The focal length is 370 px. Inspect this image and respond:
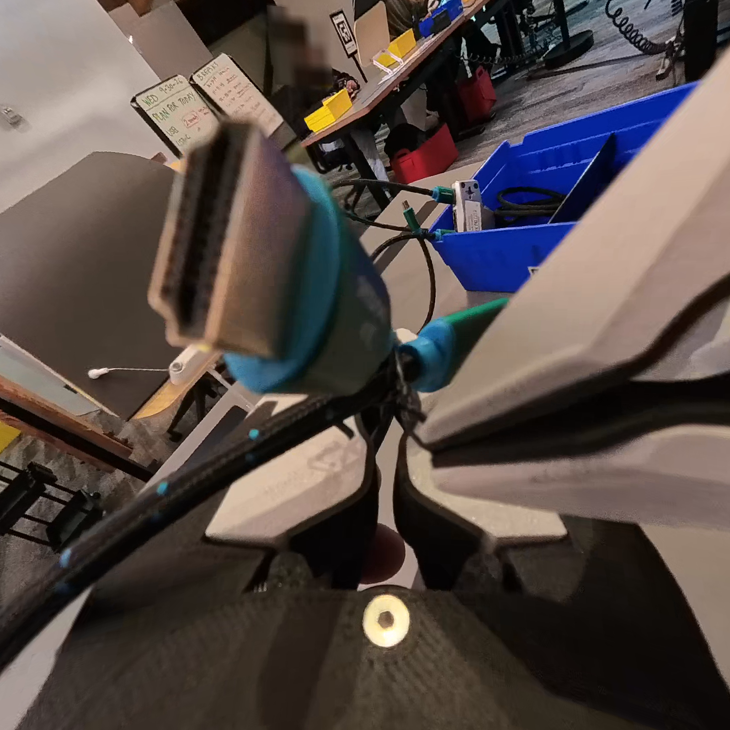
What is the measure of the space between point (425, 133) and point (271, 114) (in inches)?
61.76

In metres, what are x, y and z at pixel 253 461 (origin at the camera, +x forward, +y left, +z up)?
(0.069, 0.020, -0.018)

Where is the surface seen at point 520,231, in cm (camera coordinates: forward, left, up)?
(35.3, -15.5, 13.1)

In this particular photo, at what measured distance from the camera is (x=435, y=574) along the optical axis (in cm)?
21.1

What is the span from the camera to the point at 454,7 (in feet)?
8.314

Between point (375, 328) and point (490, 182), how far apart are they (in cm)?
54.0

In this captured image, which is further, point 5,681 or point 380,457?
point 380,457

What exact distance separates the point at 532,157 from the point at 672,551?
574mm

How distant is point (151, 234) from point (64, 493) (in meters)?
3.144

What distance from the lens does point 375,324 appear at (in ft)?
0.205

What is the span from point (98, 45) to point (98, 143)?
872 millimetres

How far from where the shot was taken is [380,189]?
267.6 cm

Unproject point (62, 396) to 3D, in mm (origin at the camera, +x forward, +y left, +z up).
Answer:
(3476, 2665, -285)

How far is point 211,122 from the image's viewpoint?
1.458 m

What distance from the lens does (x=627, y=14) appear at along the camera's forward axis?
2.819m

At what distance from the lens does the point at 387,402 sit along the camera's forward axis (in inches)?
3.13

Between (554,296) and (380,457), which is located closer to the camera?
(554,296)

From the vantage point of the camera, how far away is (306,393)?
0.197 ft

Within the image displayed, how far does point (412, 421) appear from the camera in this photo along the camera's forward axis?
7.9 cm

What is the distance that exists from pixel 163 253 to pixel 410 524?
0.064 metres
